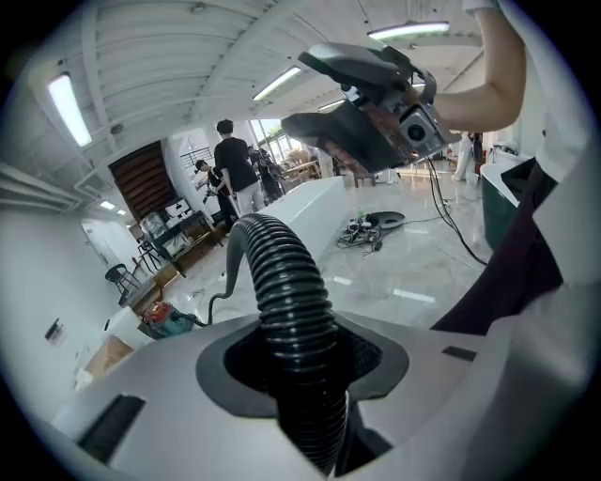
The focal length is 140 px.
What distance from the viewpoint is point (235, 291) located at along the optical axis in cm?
147.6

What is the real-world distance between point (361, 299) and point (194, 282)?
2.337 meters

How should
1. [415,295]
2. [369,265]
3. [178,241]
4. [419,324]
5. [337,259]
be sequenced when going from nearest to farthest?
[419,324]
[415,295]
[369,265]
[337,259]
[178,241]

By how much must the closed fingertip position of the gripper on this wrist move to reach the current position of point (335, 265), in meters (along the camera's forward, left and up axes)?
(1.211, -0.337, -0.169)

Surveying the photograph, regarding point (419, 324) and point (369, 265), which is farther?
point (369, 265)

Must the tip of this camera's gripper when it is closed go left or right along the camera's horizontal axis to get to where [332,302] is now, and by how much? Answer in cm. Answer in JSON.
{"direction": "right", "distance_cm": 24.6}

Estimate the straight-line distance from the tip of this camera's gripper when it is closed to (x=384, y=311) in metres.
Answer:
0.985

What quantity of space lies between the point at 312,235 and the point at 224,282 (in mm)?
1277

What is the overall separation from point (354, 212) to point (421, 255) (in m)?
1.192

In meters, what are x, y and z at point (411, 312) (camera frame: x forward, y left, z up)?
(0.725, -0.727, -0.456)

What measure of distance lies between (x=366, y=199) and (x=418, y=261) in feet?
5.330

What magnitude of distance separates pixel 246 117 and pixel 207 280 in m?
4.374

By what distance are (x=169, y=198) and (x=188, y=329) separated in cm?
425.5

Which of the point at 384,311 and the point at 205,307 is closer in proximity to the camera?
the point at 384,311

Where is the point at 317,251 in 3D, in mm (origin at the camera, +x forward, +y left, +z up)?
(1464, -191, -96)

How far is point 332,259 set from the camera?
1.399 m

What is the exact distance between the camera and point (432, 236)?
44.79 inches

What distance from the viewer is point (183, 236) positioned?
2.357 meters

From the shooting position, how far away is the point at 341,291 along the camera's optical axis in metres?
1.070

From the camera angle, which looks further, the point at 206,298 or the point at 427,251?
the point at 206,298

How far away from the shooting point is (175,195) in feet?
11.420

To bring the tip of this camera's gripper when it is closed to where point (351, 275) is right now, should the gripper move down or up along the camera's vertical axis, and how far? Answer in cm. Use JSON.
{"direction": "down", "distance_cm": 23.4}

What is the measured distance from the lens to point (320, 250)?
4.940 feet

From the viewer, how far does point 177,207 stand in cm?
292.7

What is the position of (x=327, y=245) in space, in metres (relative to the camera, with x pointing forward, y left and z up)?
(1.602, -0.317, -0.041)

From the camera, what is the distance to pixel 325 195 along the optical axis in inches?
59.18

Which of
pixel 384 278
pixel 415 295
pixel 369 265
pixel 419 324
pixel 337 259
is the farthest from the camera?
pixel 337 259
